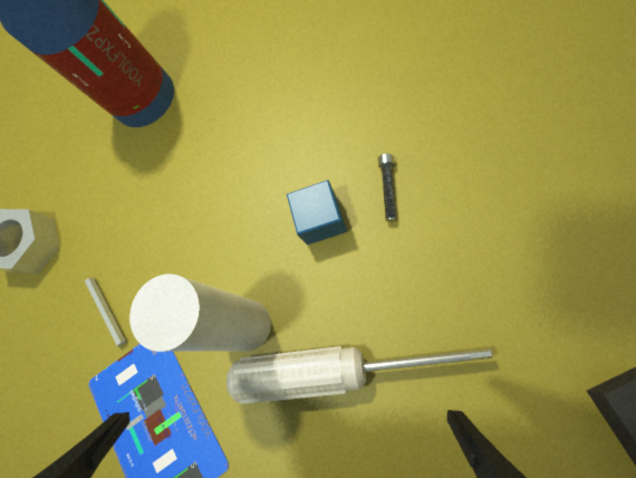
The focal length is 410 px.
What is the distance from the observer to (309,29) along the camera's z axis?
28.2 cm

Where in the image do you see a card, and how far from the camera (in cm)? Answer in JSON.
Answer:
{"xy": [160, 424], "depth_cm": 23.3}

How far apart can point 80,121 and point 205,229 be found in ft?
0.458

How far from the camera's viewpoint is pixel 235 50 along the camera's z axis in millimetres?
291

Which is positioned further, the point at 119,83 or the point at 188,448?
the point at 119,83

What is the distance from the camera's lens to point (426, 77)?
25.4 centimetres

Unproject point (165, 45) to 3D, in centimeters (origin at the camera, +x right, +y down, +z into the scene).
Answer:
(-11.3, -14.4, 30.6)

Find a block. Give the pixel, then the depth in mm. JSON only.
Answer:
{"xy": [316, 212], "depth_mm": 220}

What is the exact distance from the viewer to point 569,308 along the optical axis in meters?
0.205

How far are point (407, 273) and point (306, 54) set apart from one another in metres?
0.162

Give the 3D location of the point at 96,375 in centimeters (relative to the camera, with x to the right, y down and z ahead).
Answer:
(-13.1, 8.1, 24.8)

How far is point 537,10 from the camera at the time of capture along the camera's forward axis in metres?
0.250

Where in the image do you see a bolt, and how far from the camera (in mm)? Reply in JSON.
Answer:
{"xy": [387, 185], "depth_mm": 234}

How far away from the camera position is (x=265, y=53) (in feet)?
0.934

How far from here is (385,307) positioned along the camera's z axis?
0.735 feet

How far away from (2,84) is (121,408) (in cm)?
27.8

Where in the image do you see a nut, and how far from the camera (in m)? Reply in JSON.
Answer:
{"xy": [9, 236], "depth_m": 0.279}

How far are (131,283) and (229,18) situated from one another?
200mm

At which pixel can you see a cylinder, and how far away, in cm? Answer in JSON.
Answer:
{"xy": [196, 317], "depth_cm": 15.4}

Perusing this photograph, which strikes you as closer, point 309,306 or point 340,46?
point 309,306

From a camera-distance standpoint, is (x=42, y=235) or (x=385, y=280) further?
(x=42, y=235)

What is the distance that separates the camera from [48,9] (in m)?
0.200

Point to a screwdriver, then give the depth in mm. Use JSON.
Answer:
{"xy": [318, 372], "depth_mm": 202}
